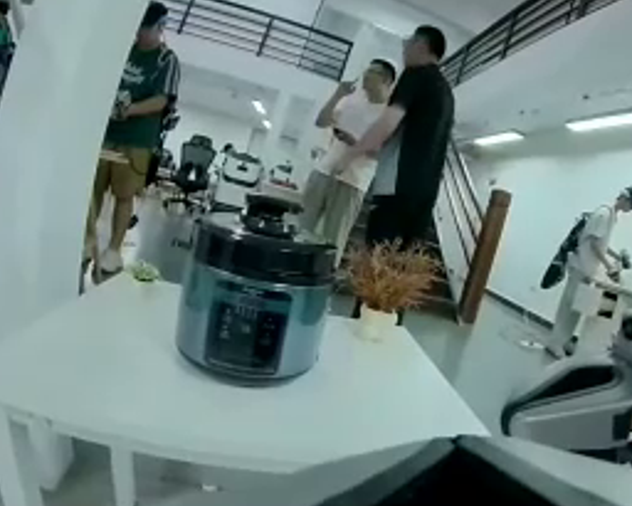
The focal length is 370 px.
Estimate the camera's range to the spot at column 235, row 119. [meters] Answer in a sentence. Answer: Looking through the camera, the spot at column 235, row 119 is about 6.26 m away.
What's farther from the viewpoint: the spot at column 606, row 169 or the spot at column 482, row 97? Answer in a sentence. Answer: In terms of distance to the camera, between the spot at column 606, row 169 and the spot at column 482, row 97 the larger belongs to the spot at column 482, row 97.
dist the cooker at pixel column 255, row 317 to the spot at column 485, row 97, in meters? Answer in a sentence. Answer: Measured in 3D, the distance from the cooker at pixel column 255, row 317 to the spot at column 485, row 97 is 4.47 m.
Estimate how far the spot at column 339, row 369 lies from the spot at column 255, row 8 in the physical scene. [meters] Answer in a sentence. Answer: The distance from the spot at column 255, row 8 to the spot at column 339, row 369 is 6.63 m.
